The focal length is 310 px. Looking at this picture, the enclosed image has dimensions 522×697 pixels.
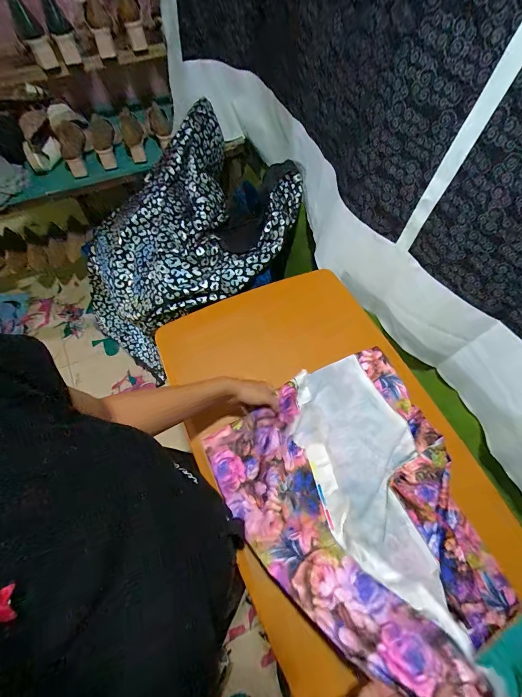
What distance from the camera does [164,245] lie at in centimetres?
87.3

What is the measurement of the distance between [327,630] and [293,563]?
8.2cm

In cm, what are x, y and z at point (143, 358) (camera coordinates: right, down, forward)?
(-52.1, 4.5, 137.1)

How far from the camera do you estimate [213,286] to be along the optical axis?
88.9cm

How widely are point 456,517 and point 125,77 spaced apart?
1.58m

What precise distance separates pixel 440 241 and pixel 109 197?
125.0cm

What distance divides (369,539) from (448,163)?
62.3cm

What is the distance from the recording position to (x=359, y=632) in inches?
15.43

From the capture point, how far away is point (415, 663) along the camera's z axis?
36.4cm

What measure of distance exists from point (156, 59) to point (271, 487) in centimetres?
138.0

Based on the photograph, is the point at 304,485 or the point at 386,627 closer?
the point at 386,627

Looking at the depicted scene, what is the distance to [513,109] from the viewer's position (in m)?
0.40

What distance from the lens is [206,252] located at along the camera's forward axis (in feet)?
2.98

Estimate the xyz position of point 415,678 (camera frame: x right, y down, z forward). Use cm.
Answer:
(17.6, 37.8, 35.5)

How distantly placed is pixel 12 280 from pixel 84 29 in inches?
46.98

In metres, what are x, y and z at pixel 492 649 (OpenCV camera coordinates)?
(0.435, 0.564, 0.582)

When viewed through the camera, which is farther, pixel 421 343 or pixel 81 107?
pixel 81 107

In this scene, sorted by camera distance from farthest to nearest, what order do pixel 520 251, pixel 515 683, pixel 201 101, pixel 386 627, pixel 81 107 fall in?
pixel 81 107
pixel 201 101
pixel 515 683
pixel 520 251
pixel 386 627

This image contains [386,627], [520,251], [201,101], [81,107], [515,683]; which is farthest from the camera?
[81,107]

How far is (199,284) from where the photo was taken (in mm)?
886

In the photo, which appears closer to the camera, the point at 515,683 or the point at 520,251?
the point at 520,251

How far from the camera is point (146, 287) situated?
963 millimetres

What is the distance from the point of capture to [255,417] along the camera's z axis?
1.831 ft
